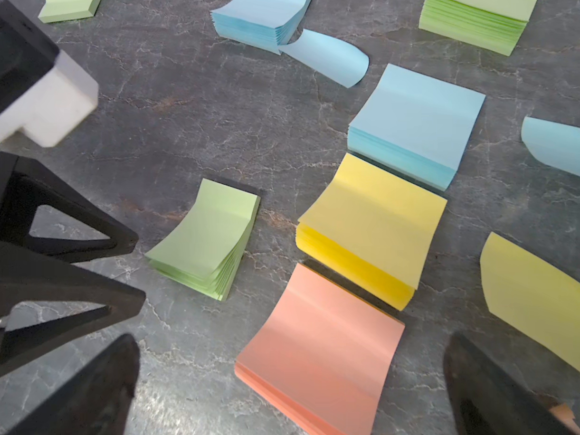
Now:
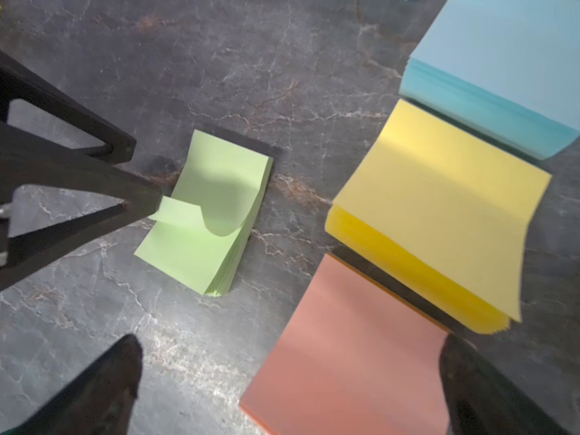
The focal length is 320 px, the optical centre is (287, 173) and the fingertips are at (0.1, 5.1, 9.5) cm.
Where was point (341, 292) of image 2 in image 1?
[309, 291]
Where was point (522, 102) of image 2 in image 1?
[421, 153]
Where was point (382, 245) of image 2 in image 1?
[338, 253]
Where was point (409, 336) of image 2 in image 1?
[360, 320]
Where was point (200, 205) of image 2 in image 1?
[203, 234]
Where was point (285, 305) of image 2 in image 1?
[269, 306]
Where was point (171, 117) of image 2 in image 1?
[183, 170]
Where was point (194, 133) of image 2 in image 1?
[202, 181]
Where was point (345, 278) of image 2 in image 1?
[312, 281]
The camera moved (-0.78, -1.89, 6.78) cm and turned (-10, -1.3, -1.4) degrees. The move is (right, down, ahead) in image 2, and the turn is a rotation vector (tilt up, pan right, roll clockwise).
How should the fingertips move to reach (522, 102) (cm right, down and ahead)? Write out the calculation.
In image 1: (421, 153)
Lens distortion: small
With the camera's turn undone = (421, 153) rotated by (10, 1.3, 1.4) degrees = (434, 99)
Parallax in x = 434 - 522 = -88 px
Pixels from centre = 434 - 287 = 147 px
Depth = (focal length × move right - pixels from centre × move ahead) / parallax = (320 × (-0.78) - 147 × 6.78) / (-88) = (-249.6 - 996.66) / (-88) = -1246.26 / (-88) = 14.2 cm
Right of the camera ≈ 10.4 cm
Down from the camera ≈ -2.9 cm
Offset = (right, down, depth) - fingertips = (10.4, -2.9, 14.2) - (0.1, 5.1, 9.5) = (10.3, -8.0, 4.7) cm
Between the fingers? no
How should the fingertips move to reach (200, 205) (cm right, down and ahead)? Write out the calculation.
In image 1: (203, 234)
Lens distortion: small, but non-square pixels can throw off triangulation
Estimated depth ≈ 18.8 cm
Right of the camera = (x - centre x) × depth / focal length = (200 - 287) × 18.8 / 320 = -5.1 cm
Down from the camera = (y - centre y) × depth / focal length = (205 - 173) × 18.8 / 320 = 1.9 cm
Offset = (right, down, depth) - fingertips = (-5.1, 1.9, 18.8) - (0.1, 5.1, 9.5) = (-5.2, -3.2, 9.3) cm
Between the fingers? no
